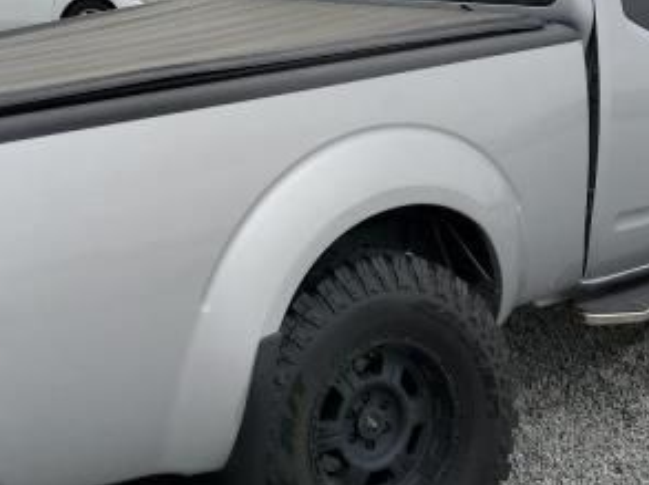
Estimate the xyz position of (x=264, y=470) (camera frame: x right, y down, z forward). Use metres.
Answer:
(-0.13, 0.51, 2.48)

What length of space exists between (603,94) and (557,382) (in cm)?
130

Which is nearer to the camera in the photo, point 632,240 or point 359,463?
point 359,463

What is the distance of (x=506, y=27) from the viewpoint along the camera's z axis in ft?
10.0

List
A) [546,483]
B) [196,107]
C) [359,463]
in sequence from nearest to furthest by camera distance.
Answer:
[196,107]
[359,463]
[546,483]

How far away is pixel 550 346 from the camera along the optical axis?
14.6 feet

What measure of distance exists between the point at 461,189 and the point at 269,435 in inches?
32.8

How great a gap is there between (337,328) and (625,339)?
2.40 m

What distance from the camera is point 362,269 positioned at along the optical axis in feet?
8.70

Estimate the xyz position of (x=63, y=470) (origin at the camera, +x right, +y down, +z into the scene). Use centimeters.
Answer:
(-54, 47, 225)

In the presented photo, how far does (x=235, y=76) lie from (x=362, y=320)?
64cm

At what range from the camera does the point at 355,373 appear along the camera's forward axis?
107 inches

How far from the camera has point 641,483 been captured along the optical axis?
344 centimetres

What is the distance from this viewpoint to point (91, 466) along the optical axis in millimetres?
2292

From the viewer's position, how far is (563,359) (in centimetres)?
434

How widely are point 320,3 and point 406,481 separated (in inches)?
70.6

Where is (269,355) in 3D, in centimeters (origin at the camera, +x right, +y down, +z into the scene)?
(-12, 25, 243)

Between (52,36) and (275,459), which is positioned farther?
(52,36)

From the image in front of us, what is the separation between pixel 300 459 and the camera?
2524 mm

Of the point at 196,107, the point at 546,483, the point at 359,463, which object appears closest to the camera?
the point at 196,107

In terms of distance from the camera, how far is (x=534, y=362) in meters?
4.30

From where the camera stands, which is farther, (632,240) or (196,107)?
(632,240)

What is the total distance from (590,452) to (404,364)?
1117mm
